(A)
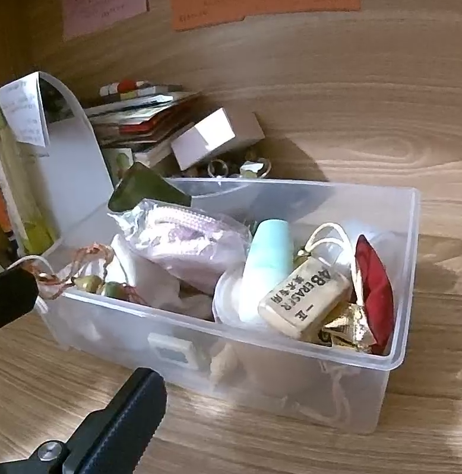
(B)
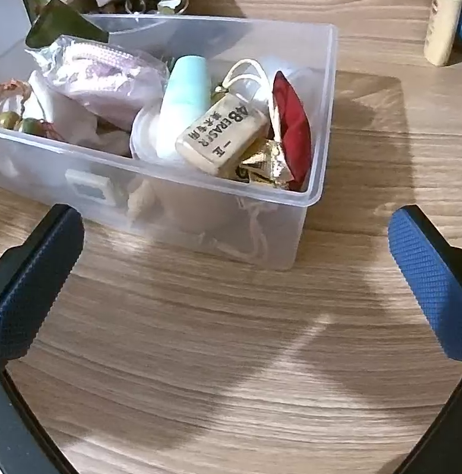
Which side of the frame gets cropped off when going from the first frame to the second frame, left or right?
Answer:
Left.
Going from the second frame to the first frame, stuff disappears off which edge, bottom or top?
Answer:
Bottom.
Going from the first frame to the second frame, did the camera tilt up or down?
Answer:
Down.
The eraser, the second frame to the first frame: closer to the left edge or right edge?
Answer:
Right edge.
